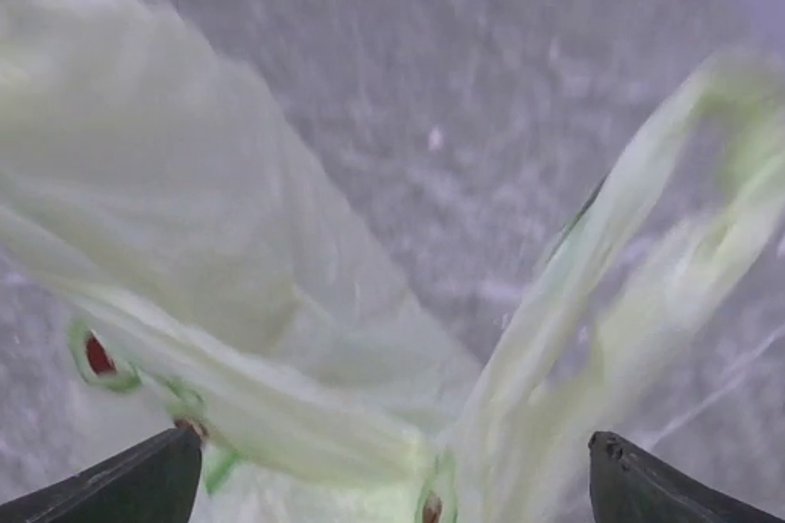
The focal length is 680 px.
Q: Determine whether the plastic bag located at [93, 137] is positioned to the right of the gripper in the frame.
A: No.
Q: How far into the scene is the plastic bag located at [93, 137], counting from the camera? A rough figure will do. Don't use digits.
A: Eight inches.
